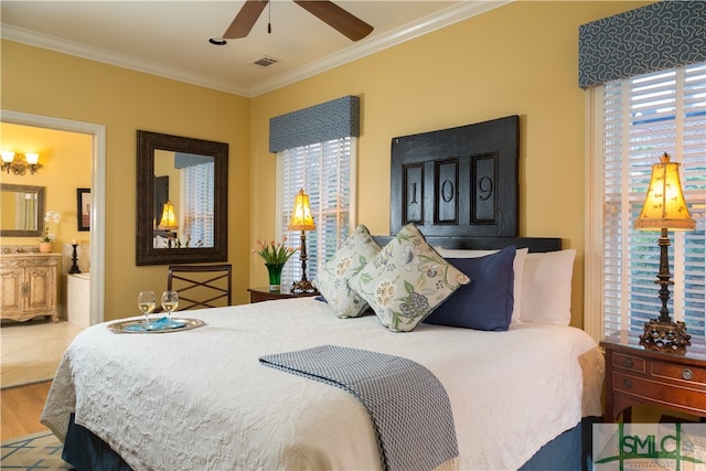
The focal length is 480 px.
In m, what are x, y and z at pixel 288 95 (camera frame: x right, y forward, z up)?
(-0.64, 4.80, 1.39)

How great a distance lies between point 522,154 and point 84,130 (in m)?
3.57

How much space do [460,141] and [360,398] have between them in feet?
7.50

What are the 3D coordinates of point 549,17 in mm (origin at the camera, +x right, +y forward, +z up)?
(1186, 2918, 1316)

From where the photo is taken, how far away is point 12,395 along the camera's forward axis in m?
3.68

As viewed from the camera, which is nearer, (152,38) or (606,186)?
(606,186)

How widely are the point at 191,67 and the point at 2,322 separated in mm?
4537

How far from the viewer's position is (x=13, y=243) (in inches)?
261

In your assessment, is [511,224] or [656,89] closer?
[656,89]

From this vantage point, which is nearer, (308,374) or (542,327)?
(308,374)

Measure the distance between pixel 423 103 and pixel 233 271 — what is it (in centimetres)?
274

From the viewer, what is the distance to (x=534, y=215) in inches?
117

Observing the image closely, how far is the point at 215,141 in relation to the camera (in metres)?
4.97

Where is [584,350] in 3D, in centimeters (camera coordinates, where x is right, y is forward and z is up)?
(110, 231, -55)

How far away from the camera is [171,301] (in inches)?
95.7

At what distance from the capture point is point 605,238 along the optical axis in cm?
266

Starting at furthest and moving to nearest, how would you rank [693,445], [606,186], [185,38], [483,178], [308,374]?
[185,38], [483,178], [606,186], [693,445], [308,374]

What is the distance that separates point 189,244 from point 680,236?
404cm

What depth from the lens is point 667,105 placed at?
2457 mm

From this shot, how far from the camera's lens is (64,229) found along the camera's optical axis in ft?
22.9

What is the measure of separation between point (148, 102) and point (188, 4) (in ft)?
4.86

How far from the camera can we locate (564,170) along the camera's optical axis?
2844mm

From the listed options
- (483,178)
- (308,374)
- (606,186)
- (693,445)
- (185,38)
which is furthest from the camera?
(185,38)
